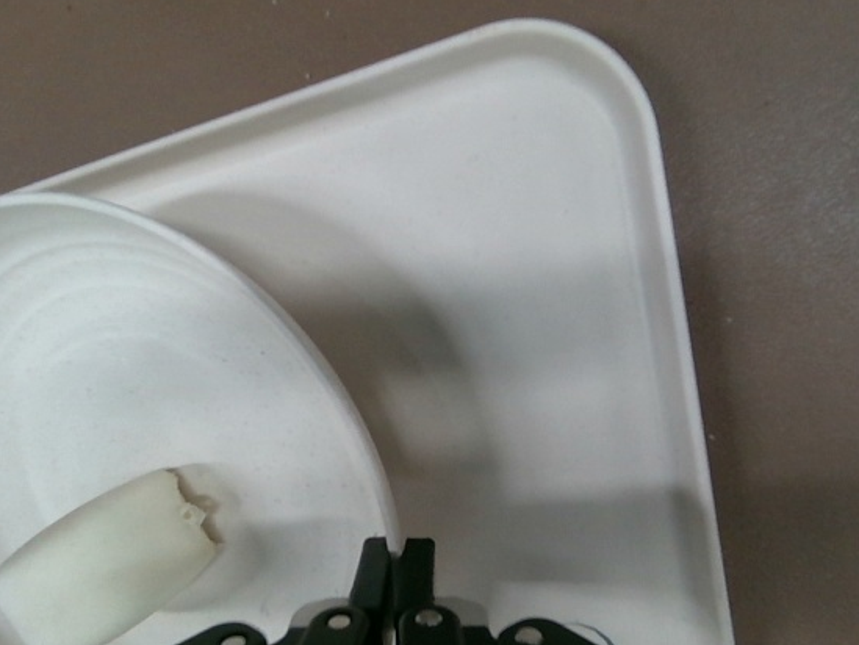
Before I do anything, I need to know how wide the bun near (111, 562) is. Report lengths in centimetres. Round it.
Around 4 centimetres, I'd say.
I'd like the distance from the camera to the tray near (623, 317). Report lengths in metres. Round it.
The depth is 0.15 metres.
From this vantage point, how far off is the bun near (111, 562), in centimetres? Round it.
Maybe 16 centimetres.
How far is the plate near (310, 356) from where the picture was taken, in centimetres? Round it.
15 centimetres, roughly.
